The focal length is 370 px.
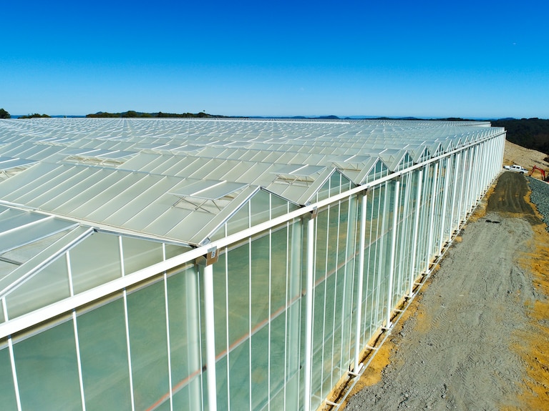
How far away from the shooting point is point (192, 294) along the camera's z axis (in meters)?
7.98

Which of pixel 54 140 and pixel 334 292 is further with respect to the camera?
pixel 54 140

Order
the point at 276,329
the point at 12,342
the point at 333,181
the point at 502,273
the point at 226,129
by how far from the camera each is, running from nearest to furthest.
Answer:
the point at 12,342 < the point at 276,329 < the point at 333,181 < the point at 502,273 < the point at 226,129

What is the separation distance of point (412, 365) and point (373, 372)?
180 centimetres

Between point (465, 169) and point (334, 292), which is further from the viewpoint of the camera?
point (465, 169)

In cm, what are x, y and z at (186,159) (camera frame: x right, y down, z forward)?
(-370, -192, 1558)

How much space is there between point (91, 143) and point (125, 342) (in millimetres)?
21869

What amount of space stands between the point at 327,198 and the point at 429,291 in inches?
579

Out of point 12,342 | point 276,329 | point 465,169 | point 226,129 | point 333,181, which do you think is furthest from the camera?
point 226,129

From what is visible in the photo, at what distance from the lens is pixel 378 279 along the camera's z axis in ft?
60.3

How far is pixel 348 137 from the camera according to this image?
32.3 m

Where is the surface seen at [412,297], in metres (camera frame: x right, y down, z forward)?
(8.41, 5.62, 22.62)

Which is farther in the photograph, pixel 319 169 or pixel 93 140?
pixel 93 140

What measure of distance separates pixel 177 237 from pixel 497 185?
63290mm

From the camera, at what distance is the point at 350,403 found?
46.8 ft

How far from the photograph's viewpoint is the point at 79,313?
231 inches

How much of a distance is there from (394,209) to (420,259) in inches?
312

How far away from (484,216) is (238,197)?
4003 cm

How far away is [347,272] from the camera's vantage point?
15.0 meters

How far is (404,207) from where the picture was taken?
20.8 m

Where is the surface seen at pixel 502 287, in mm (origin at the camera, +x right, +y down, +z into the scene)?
(14428, 5217, 23573)

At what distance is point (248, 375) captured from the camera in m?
9.82

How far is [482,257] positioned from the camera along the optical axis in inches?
1128
